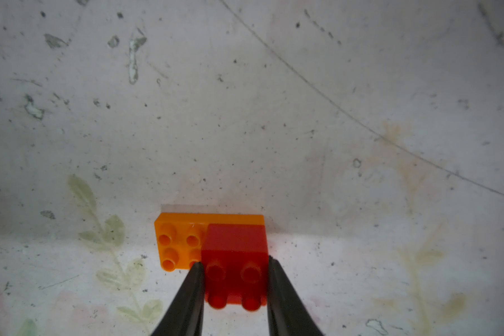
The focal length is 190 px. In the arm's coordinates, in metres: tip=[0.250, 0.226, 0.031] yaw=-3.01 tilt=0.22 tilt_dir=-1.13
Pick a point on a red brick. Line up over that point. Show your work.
Red brick: pixel (234, 244)
Spot straight below the gripper: (233, 271)
Error right in the picture ~ 0.001 m
Error up in the picture ~ 0.015 m
Picture right, in the arm's axes = (cos(yaw), sin(yaw)) = (cos(-3.01), sin(-3.01)) = (-0.991, -0.131)
Picture up, in the arm's axes = (-sin(yaw), cos(yaw)) = (0.131, -0.991)
Move = error right * picture right + error up * picture up = 0.001 * (-0.991, -0.131) + 0.015 * (0.131, -0.991) = (0.001, -0.015) m
Goal = tip + move = (0.250, 0.226) + (0.001, -0.015) = (0.251, 0.211) m
Distance to move = sqrt(0.001**2 + (-0.015)**2) = 0.015 m
Lined up before the move (within 0.02 m)? 0.015 < 0.02, so yes
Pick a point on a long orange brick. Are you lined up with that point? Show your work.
Long orange brick: pixel (178, 241)
Spot straight below the gripper: (233, 271)
Error right in the picture ~ -0.033 m
Error up in the picture ~ 0.005 m
Picture right, in the arm's axes = (cos(yaw), sin(yaw)) = (cos(-3.01), sin(-3.01)) = (-0.991, -0.131)
Picture up, in the arm's axes = (-sin(yaw), cos(yaw)) = (0.131, -0.991)
Move = error right * picture right + error up * picture up = -0.033 * (-0.991, -0.131) + 0.005 * (0.131, -0.991) = (0.033, -0.001) m
Goal = tip + move = (0.250, 0.226) + (0.033, -0.001) = (0.283, 0.225) m
Distance to move = sqrt(0.033**2 + (-0.001)**2) = 0.033 m
Lined up (within 0.02 m)? 0.033 >= 0.02, so no
